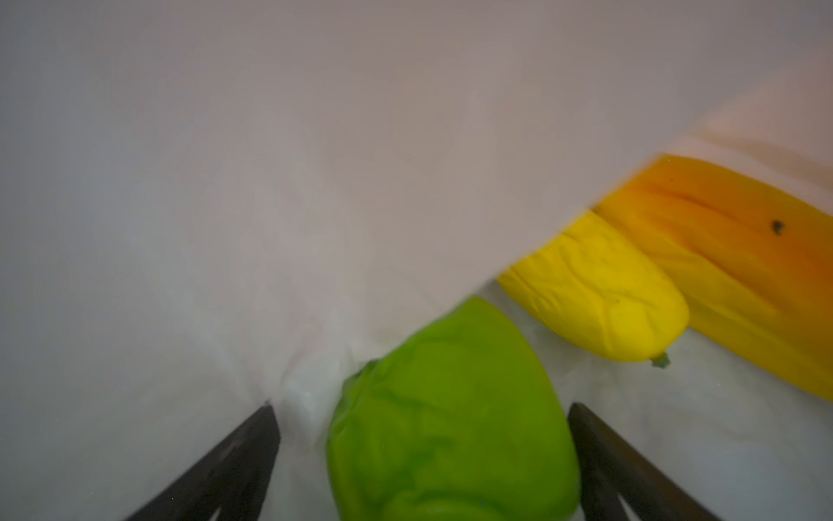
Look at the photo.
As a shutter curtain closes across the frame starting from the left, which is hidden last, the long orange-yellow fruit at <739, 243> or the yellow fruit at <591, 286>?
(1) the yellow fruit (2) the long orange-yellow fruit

(2) the long orange-yellow fruit

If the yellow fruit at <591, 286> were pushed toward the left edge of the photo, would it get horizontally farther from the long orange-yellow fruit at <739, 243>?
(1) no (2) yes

(2) yes

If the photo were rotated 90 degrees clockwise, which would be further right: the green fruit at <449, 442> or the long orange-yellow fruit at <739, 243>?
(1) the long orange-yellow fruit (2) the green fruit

(1) the long orange-yellow fruit

